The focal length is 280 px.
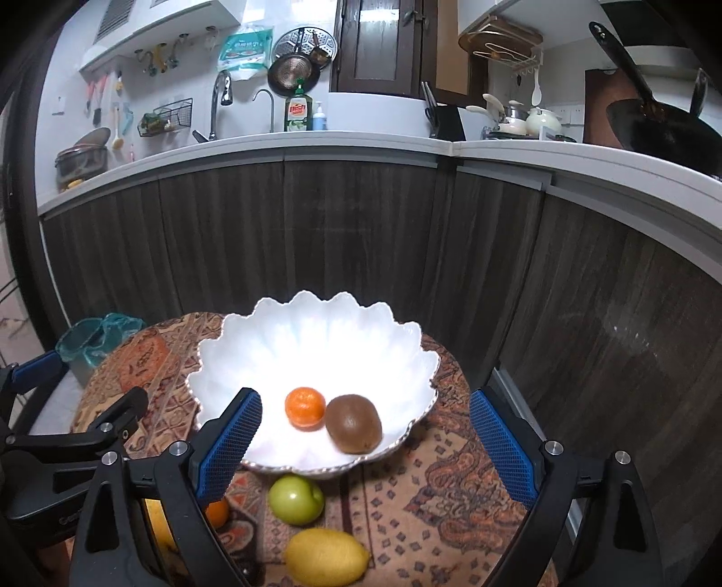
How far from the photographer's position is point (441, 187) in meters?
0.676

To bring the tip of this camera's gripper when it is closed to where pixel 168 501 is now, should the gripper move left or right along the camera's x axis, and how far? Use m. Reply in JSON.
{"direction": "left", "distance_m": 0.050}

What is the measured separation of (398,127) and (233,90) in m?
0.771

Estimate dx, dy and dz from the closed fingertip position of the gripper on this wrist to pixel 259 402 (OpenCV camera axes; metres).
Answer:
(-0.046, 0.003, -0.021)

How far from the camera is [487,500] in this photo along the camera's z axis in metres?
0.211

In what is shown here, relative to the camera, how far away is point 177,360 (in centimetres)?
35.5

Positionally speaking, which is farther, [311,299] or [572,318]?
[311,299]

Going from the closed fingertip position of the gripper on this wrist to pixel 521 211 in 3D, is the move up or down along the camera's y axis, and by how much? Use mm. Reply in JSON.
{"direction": "up", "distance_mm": 199}

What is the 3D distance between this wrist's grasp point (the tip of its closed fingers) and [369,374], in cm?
23.6

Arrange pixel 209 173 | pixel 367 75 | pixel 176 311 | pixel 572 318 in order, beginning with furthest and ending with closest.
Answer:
pixel 367 75, pixel 176 311, pixel 209 173, pixel 572 318

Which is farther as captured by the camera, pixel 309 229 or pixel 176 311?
pixel 176 311

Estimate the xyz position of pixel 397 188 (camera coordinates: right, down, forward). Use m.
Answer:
(0.084, -0.317, 0.674)

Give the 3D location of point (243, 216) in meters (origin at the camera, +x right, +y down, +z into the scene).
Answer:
(-0.331, -0.256, 0.676)

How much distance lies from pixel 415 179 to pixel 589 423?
658mm

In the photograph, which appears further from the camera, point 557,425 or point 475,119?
point 475,119

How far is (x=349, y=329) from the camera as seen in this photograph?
40.6 cm

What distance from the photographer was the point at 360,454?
0.816 ft

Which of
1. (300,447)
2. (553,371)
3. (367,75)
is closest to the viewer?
(300,447)

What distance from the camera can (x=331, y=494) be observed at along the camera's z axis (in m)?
0.224

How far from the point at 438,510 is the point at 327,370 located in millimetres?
232

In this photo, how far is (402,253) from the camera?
2.520 feet

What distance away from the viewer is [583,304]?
268 mm

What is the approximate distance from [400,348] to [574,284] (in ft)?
0.816

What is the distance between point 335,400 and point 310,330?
0.541ft

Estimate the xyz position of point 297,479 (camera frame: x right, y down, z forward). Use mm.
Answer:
(-57, 141, 198)

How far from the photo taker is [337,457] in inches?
9.92

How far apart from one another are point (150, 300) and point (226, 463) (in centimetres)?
100.3
